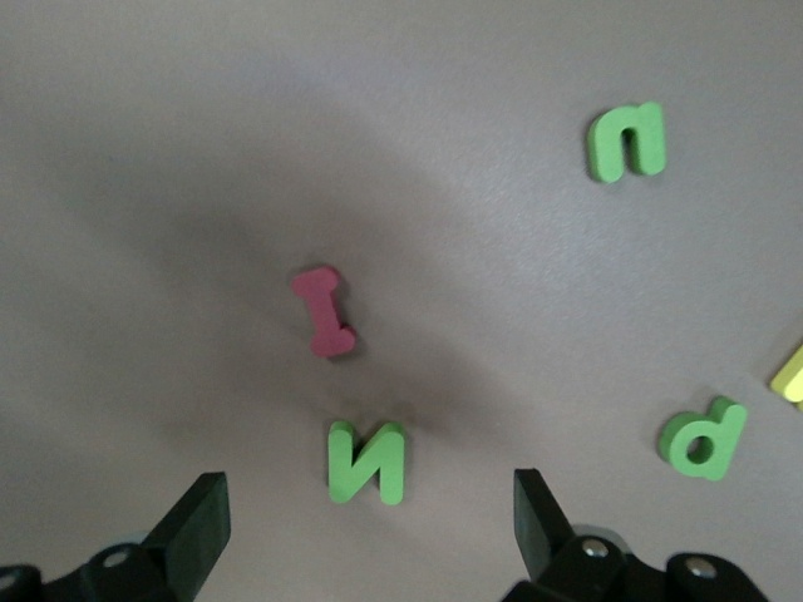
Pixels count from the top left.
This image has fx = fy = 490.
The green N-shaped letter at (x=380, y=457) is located 2.4cm from the end effector's fingertips.
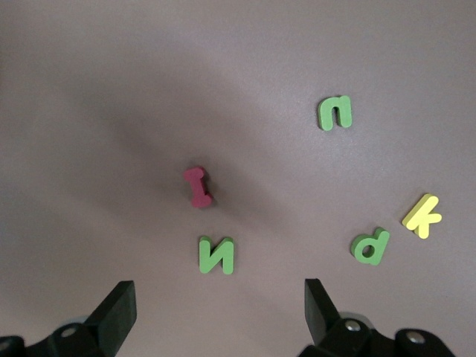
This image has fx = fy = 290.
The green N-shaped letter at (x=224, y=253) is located 8.2cm from the end effector's fingertips.
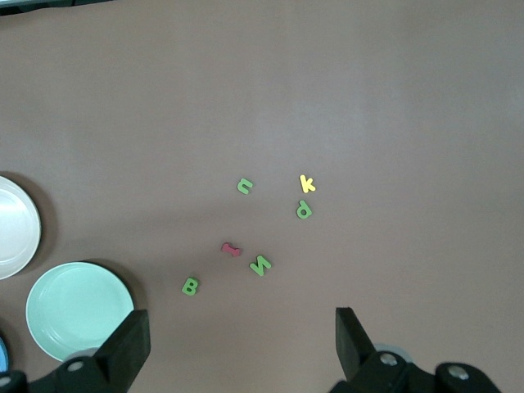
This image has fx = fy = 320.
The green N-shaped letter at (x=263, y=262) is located 43.7cm from the end effector's fingertips.
